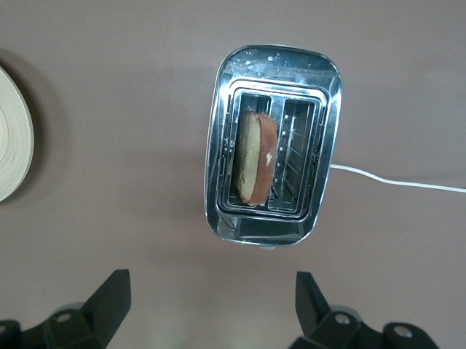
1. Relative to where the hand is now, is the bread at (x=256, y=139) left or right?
Right, I think.
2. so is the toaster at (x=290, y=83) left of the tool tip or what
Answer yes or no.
no
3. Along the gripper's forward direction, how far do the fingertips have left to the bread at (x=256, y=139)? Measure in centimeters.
About 15.7 centimeters along the axis.
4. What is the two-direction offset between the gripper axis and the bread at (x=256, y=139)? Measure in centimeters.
Move 3.6 centimeters right and 8.1 centimeters up.
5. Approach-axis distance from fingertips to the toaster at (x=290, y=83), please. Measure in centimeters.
17.7 centimeters along the approach axis.
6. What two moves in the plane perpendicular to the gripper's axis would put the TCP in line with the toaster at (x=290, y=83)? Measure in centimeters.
Move 7.6 centimeters right and 14.6 centimeters up.
